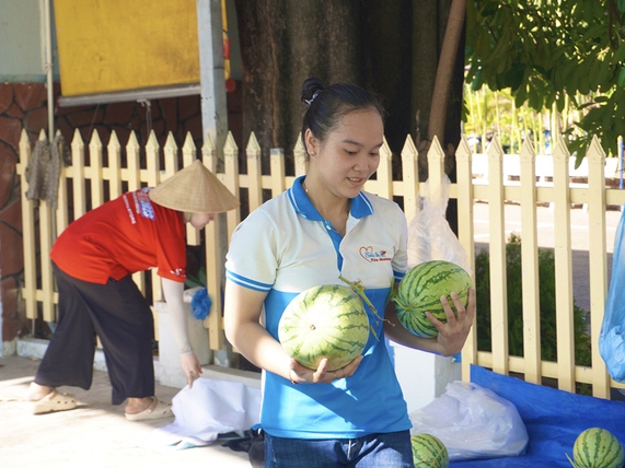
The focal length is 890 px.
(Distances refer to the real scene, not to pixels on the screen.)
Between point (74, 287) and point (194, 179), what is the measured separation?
1.08 metres

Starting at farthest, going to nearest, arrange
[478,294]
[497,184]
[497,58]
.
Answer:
[497,58] → [478,294] → [497,184]

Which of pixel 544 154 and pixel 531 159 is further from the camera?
pixel 544 154

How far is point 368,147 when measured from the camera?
2.51 m

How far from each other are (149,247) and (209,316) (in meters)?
1.00

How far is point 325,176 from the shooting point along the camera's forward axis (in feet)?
8.41

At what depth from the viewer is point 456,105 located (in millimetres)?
6700

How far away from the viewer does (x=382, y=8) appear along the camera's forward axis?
21.3 ft

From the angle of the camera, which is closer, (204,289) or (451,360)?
(451,360)

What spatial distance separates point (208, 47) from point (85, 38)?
143cm

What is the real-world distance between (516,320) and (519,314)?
0.53 ft

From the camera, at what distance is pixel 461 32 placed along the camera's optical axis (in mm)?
6325

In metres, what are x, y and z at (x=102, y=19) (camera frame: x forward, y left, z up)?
(6.93, 1.62, 1.66)

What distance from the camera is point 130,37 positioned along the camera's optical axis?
22.2ft

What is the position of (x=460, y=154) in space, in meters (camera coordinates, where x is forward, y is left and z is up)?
(5.15, -0.85, 0.46)

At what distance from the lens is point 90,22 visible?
7018 millimetres

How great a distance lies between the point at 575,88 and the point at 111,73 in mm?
3593

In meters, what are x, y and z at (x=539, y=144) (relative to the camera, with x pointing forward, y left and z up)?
(25.53, -6.48, 2.55)

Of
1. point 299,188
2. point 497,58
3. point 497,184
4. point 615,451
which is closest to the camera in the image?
point 299,188

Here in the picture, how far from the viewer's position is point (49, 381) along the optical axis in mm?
5944

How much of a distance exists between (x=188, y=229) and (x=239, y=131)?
5.32 feet

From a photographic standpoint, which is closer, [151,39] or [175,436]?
[175,436]

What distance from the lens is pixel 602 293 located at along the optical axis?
4.86 m
